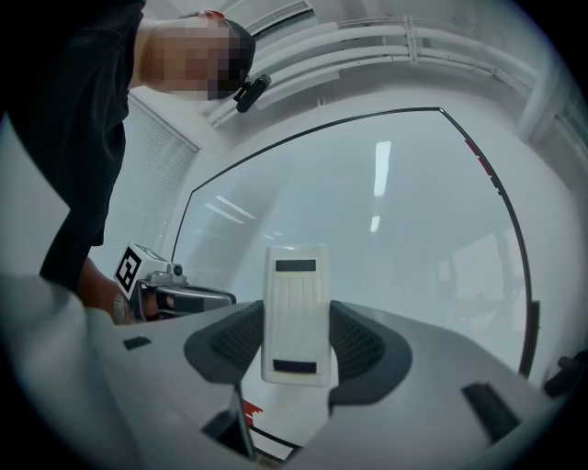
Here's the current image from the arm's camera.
> What's the range from the camera to point 401,140? Give it in cm.
Approximately 26.7 centimetres.
> Which of point 344,129 and point 416,244 is at the greater distance from the camera?
Point 344,129.
> Identify the one closer to the camera: point 416,221 or point 408,304.
Point 408,304.
> How far does the camera sit from point 367,133? Give it in cm.
Approximately 31.8 centimetres.
> Give me the direct distance from point 401,140 to point 367,133. Give it in cm.
Approximately 9.9 centimetres.
> Point 385,123 closer than 56 centimetres to the lens?
Yes.
> How far apart are point 385,123 and point 416,221 in real space, point to point? Give it in cm.
Approximately 32.1 centimetres.
